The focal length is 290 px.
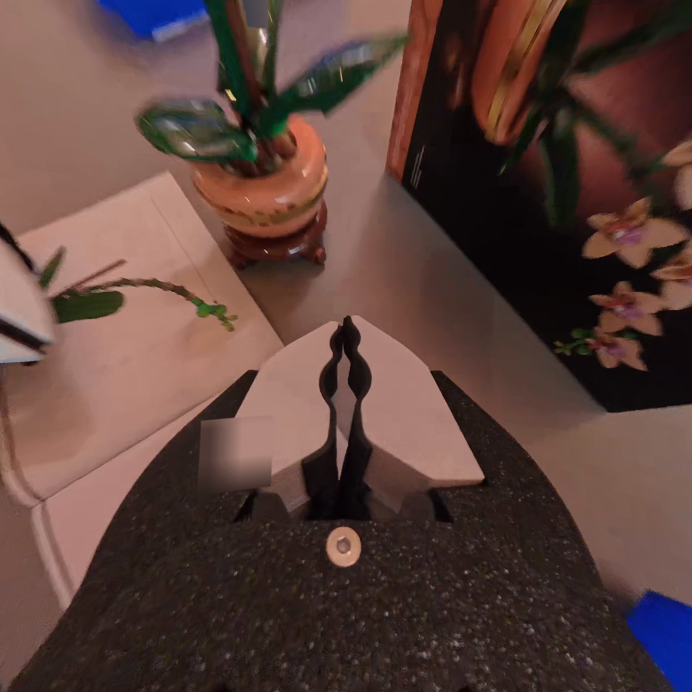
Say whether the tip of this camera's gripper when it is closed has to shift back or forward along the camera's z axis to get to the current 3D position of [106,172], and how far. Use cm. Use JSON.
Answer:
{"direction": "forward", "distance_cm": 11.1}

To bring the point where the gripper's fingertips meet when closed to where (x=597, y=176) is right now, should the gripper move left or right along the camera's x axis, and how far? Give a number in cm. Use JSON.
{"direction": "right", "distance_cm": 11.6}

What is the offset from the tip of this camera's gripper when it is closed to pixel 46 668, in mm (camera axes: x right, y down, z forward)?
(-40, 55, -103)

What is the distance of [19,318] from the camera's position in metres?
0.130

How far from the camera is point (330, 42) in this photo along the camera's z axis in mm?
316

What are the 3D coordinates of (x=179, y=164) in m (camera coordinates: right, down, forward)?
(-0.149, -0.162, 0.259)

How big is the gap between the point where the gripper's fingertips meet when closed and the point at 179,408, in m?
0.132

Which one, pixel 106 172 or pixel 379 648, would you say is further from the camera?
pixel 106 172

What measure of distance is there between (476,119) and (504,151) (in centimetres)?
2.6

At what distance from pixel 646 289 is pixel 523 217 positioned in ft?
0.235

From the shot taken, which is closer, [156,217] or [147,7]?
[156,217]

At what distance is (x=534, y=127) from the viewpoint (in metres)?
0.144

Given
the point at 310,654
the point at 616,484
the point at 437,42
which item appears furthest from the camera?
the point at 616,484

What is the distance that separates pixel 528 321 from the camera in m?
0.215

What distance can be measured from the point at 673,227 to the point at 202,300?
0.862 feet

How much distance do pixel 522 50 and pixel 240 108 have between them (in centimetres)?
13.5

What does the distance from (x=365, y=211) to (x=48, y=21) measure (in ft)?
1.380

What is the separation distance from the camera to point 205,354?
20.5cm

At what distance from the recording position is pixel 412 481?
64 mm

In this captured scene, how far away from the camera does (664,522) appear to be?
179 mm

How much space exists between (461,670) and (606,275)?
183mm

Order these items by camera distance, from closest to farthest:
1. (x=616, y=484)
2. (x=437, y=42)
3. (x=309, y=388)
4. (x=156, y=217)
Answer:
(x=309, y=388) → (x=437, y=42) → (x=616, y=484) → (x=156, y=217)

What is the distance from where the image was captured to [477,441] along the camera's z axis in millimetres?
72

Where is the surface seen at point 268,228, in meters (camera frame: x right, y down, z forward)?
(-0.048, -0.072, 0.178)

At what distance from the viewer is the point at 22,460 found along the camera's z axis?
0.596 feet

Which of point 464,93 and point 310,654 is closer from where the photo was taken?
point 310,654

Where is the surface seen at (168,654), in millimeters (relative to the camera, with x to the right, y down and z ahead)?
(-24, 41, 39)
